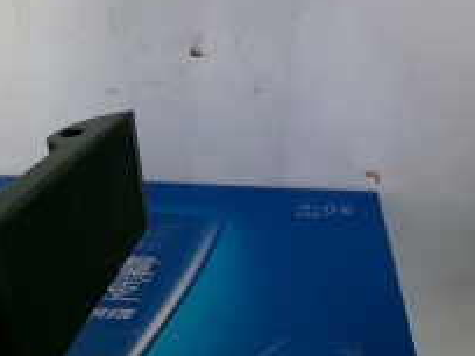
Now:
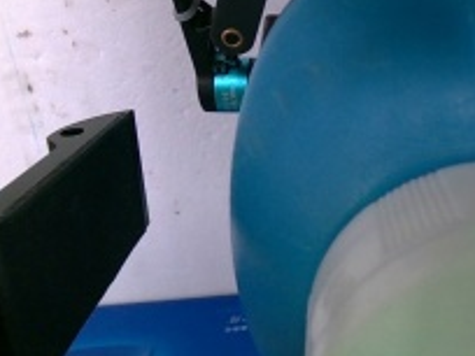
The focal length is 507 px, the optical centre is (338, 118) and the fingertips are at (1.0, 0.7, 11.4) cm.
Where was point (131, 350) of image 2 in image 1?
[202, 218]
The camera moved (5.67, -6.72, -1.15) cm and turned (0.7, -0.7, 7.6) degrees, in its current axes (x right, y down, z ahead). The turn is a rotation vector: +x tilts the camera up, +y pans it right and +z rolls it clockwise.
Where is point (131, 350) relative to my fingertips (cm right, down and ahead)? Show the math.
Same point in image 1: (202, 218)
Lens distortion: small
Corrected for the turn = (202, 218) rotated by (-0.7, 0.7, -7.6) degrees = (223, 241)
Disparity in y = 241 - 350 = -109 px
Pixels from centre = 241 - 118 = 123 px
Depth = (focal length * move down - pixels from centre * move ahead) / disparity = (507 * (-6.72) - 123 * (-1.15)) / (-109) = (-3407.04 - (-141.45)) / (-109) = -3265.59 / (-109) = 30.0 cm
Right of the camera = (x - centre x) * depth / focal length = (131 - 338) * 30.0 / 507 = -12.2 cm
Down from the camera = (y - centre y) * depth / focal length = (350 - 118) * 30.0 / 507 = 13.7 cm
Offset = (right, down, depth) - fingertips = (-12.2, 13.7, 30.0) - (1.0, 0.7, 11.4) = (-13.2, 13.0, 18.6) cm
Between the fingers? no
